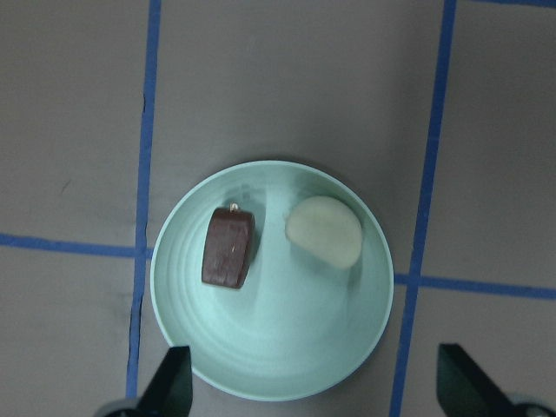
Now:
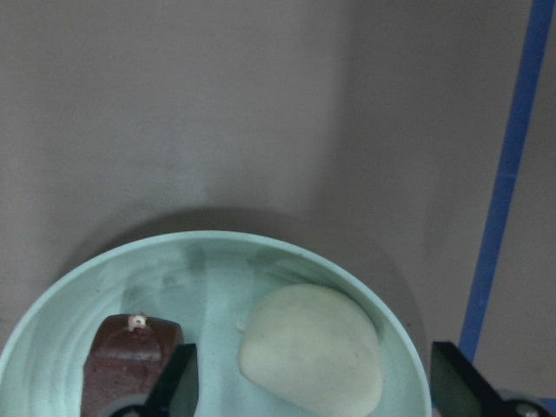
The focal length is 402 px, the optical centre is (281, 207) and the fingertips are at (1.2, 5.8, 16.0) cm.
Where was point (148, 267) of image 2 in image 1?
[236, 187]
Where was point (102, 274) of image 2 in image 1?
[212, 190]
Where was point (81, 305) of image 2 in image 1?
[199, 208]
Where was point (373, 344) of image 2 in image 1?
[357, 225]
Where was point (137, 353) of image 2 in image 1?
[234, 221]
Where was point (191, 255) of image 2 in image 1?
[259, 181]
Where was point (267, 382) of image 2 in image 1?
[299, 239]
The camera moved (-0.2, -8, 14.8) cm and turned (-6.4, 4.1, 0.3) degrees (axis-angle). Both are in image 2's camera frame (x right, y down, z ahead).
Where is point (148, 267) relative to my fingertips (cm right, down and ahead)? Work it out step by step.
In image 1: (236, 187)
Lens distortion: small
With the camera's turn undone = (236, 187) rotated by (6.4, -4.1, -0.3) degrees = (206, 141)
Parallax in y = 141 - 267 = -126 px
Pixels from centre = 141 - 207 = -66 px
Depth = (focal length * move down - pixels from centre * move ahead) / parallax = (402 * (-8) - (-66) * 14.8) / (-126) = (-3216 - (-976.8)) / (-126) = -2239.2 / (-126) = 17.8 cm
Right of the camera = (x - centre x) * depth / focal length = (148 - 281) * 17.8 / 402 = -5.9 cm
Down from the camera = (y - centre y) * depth / focal length = (267 - 207) * 17.8 / 402 = 2.7 cm
From the fingertips = (right, down, depth) - fingertips = (-5.9, 2.7, 17.8) - (1.2, 5.8, 16.0) = (-7.1, -3.1, 1.8) cm
If I closed now, would that point be between the fingertips? no
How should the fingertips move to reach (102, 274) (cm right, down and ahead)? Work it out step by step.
In image 1: (212, 190)
Lens distortion: small
With the camera's turn undone = (212, 190) rotated by (6.4, -4.1, -0.3) degrees = (181, 144)
Parallax in y = 144 - 274 = -130 px
Pixels from centre = 144 - 207 = -63 px
Depth = (focal length * move down - pixels from centre * move ahead) / parallax = (402 * (-8) - (-63) * 14.8) / (-130) = (-3216 - (-932.4)) / (-130) = -2283.6 / (-130) = 17.6 cm
Right of the camera = (x - centre x) * depth / focal length = (102 - 281) * 17.6 / 402 = -7.8 cm
Down from the camera = (y - centre y) * depth / focal length = (274 - 207) * 17.6 / 402 = 2.9 cm
From the fingertips = (right, down, depth) - fingertips = (-7.8, 2.9, 17.6) - (1.2, 5.8, 16.0) = (-9.0, -2.9, 1.6) cm
If I closed now, would that point be between the fingertips? no
